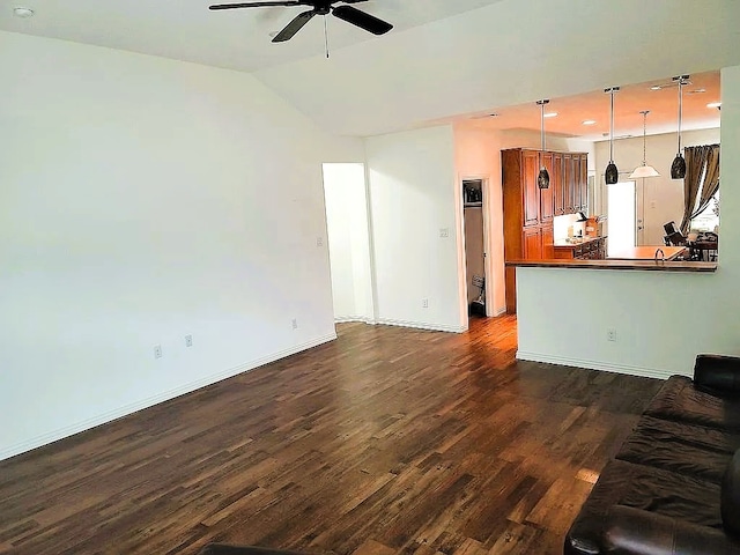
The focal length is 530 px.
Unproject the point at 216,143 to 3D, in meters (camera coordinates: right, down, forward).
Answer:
(-1.52, -1.33, 5.30)

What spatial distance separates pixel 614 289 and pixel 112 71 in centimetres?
483

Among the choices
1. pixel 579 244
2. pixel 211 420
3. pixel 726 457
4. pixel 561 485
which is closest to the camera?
pixel 726 457

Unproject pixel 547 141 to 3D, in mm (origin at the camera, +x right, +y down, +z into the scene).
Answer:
(3033, -2322, 9117)

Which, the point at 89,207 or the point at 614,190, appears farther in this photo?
the point at 614,190

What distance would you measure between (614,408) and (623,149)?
8.13 meters

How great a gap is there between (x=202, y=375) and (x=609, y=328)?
3.96 meters

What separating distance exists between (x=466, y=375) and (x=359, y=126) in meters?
3.18

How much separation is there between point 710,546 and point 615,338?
3464mm

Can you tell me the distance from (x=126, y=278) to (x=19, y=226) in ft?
2.99

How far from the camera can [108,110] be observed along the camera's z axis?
176 inches

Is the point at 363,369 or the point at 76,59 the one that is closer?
the point at 76,59

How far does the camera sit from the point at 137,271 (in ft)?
15.4

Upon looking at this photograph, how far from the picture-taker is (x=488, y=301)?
748 cm

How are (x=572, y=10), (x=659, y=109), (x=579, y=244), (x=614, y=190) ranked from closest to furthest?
(x=572, y=10)
(x=659, y=109)
(x=579, y=244)
(x=614, y=190)

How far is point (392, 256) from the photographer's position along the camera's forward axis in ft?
23.4

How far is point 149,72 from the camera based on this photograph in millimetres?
4727

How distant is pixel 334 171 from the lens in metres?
7.49

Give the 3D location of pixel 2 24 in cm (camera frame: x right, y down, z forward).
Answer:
(-258, -177, 375)

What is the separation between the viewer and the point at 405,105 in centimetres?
559

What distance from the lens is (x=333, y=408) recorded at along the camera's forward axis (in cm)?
452

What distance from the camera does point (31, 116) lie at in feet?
13.2

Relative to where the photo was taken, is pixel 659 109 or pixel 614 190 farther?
pixel 614 190
